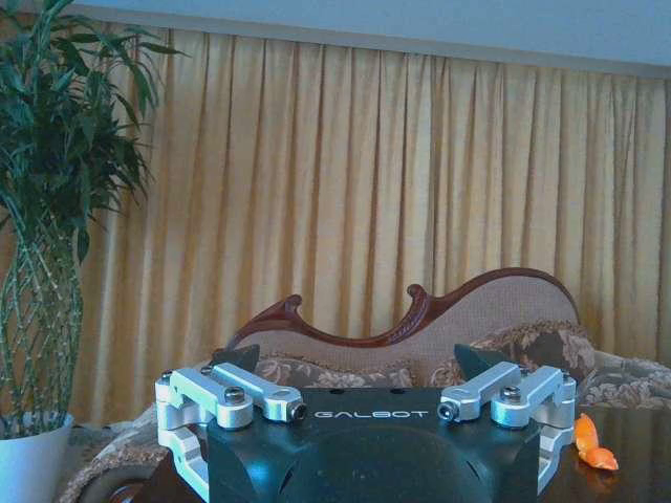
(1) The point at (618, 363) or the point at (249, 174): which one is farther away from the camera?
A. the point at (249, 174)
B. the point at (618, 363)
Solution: A
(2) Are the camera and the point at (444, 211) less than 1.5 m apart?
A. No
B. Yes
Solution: A
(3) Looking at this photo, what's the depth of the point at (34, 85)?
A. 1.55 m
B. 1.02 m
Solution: A
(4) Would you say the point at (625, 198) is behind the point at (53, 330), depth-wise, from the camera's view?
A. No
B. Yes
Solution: B
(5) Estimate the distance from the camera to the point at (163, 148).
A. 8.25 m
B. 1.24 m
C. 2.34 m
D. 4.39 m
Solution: C
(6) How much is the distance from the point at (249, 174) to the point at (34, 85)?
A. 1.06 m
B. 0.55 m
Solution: A
